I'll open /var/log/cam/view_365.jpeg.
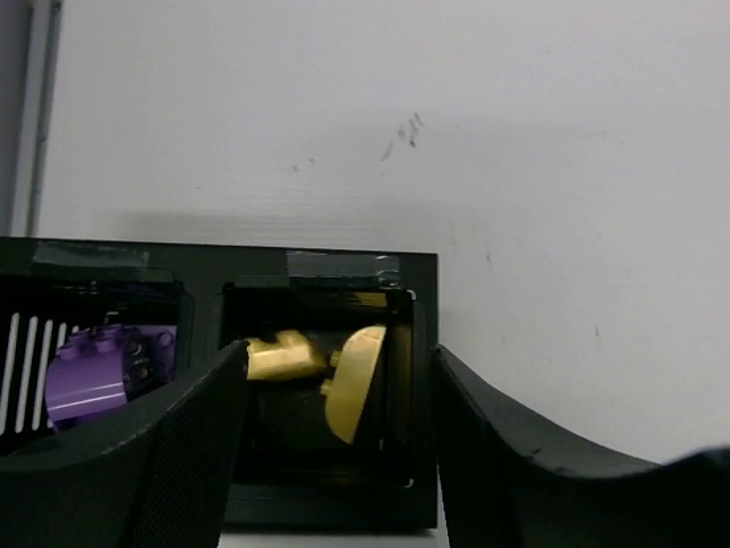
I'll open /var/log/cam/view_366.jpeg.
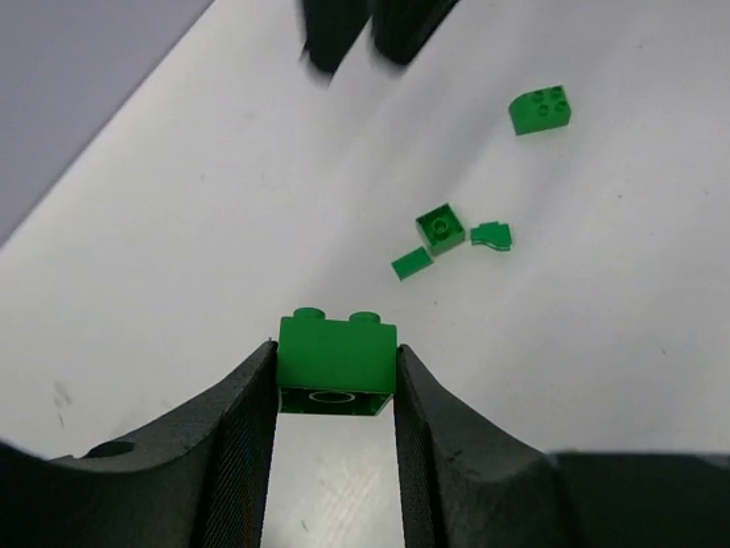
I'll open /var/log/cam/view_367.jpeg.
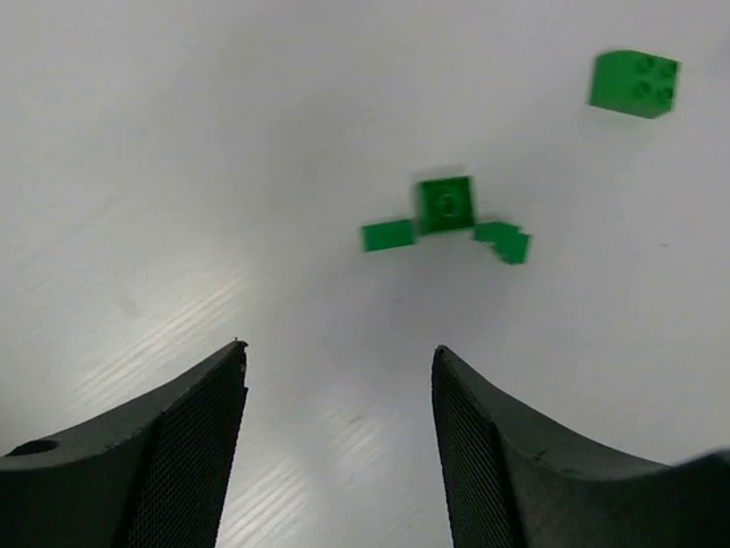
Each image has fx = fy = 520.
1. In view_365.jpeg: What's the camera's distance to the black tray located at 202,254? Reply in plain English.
The black tray located at 202,254 is at a depth of 0.207 metres.
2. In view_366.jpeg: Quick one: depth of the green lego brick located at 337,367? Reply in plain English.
From the lens, the green lego brick located at 337,367 is about 0.138 metres away.
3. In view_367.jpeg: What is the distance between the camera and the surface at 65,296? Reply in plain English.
The estimated depth of the surface at 65,296 from the camera is 0.294 metres.
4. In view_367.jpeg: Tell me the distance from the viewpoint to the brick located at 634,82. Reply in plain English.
Along the camera's viewing axis, the brick located at 634,82 is 0.324 metres out.
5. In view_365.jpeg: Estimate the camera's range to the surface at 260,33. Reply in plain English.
Along the camera's viewing axis, the surface at 260,33 is 0.374 metres out.
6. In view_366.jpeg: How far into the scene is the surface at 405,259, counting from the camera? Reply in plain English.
Looking through the camera, the surface at 405,259 is about 0.450 metres away.
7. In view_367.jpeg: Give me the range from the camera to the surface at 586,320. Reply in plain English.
The distance from the camera to the surface at 586,320 comes out to 0.339 metres.
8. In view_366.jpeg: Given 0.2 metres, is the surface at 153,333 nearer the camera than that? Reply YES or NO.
NO
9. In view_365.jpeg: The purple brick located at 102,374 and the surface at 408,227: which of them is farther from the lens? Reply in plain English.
Of the purple brick located at 102,374 and the surface at 408,227, the more distant from the viewpoint is the surface at 408,227.
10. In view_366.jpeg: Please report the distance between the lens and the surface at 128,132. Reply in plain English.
The image puts the surface at 128,132 at a depth of 0.559 metres.
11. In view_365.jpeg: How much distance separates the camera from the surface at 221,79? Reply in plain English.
The camera is separated from the surface at 221,79 by 0.365 metres.
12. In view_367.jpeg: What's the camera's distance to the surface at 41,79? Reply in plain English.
In camera coordinates, the surface at 41,79 has a depth of 0.293 metres.
